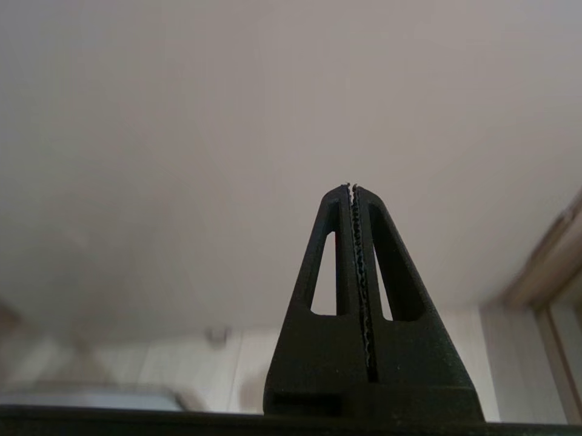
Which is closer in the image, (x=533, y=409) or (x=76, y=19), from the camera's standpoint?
(x=76, y=19)

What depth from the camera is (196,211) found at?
519 mm

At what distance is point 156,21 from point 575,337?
860mm

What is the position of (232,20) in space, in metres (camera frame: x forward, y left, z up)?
(0.330, 0.049, 0.166)

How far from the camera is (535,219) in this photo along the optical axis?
1.852 feet

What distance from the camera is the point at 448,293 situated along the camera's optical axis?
0.735 meters

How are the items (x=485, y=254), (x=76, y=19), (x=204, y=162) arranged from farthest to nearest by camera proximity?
(x=485, y=254)
(x=204, y=162)
(x=76, y=19)

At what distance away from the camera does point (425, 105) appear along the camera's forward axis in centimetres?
40.2

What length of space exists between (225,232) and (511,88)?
392 mm

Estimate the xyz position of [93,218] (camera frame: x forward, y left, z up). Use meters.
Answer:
(0.533, 0.262, -0.001)

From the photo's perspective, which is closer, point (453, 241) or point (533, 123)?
point (533, 123)

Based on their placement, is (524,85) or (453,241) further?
(453,241)

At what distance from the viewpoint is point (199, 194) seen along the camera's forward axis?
1.627 ft

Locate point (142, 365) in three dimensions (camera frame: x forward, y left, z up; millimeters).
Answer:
(810, 302, -301)

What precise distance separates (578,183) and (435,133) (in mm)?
247

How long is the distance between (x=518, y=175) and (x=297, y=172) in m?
0.286

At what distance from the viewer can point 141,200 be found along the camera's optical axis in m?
0.504

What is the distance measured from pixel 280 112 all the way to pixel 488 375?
62.1 cm

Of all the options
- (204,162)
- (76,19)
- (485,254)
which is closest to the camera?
(76,19)

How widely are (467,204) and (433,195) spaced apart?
59 mm

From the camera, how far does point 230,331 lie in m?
0.827

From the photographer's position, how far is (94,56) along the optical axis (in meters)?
0.354

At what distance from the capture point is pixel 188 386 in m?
0.777
